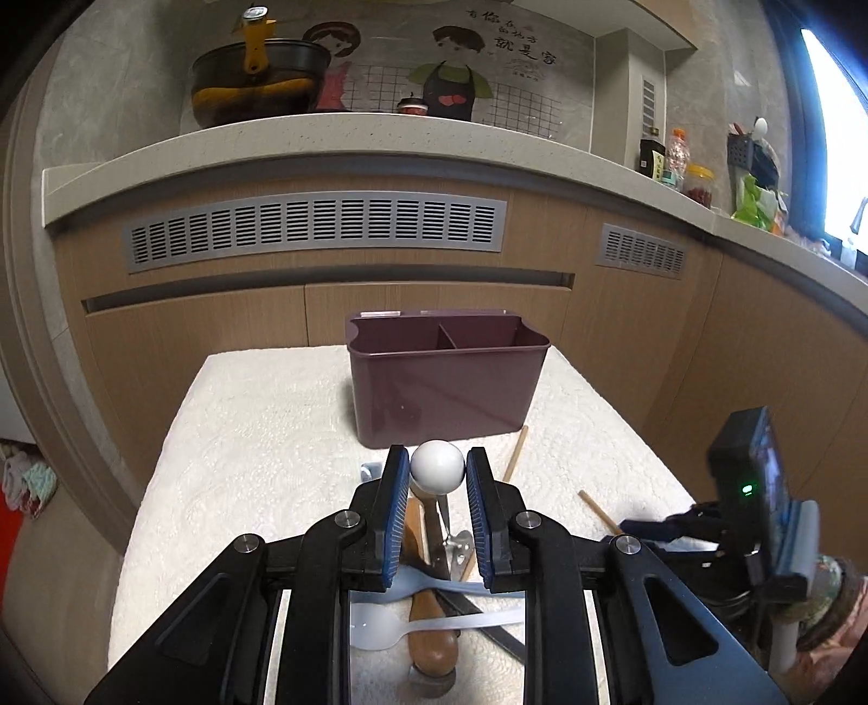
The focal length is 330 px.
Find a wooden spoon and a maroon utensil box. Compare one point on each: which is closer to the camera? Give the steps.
Wooden spoon: pixel (432, 649), depth ≈ 14.6 cm
Maroon utensil box: pixel (450, 375), depth ≈ 28.5 cm
Comparison: 14.6 < 28.5
Answer: wooden spoon
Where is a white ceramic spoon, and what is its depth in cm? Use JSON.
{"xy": [375, 627], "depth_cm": 16.3}
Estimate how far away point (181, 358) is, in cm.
42.7
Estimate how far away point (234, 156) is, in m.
0.297
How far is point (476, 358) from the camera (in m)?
0.281
